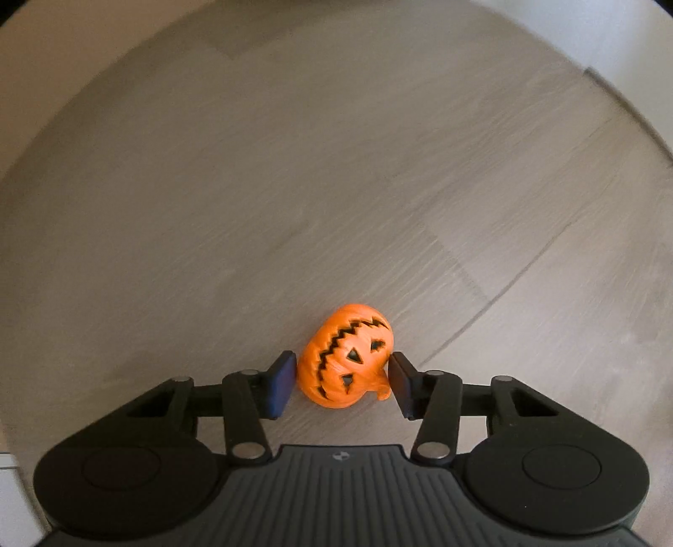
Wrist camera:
How far into the scene is the spot at (195, 173), counting from the camera (cm)?
About 17.9 centimeters
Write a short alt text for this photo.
A black two-fingered gripper reaches around a small orange object above a wood-look surface.
What's the range from the camera to the spot at (422, 171) (cm)?
About 18.8 centimeters
camera to the grey wooden floor at (295, 189) distance pls
In cm, please.
About 18.0 centimeters
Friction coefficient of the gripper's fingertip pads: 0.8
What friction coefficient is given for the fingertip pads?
The fingertip pads have a friction coefficient of 0.8.
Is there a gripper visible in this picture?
Yes, there is.
Identify whichever of the spot at (439, 96) and the spot at (305, 414) lies farther from the camera.
The spot at (439, 96)
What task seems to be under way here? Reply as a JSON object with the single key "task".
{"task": "grasping a small toy jack-o'-lantern with the gripper"}
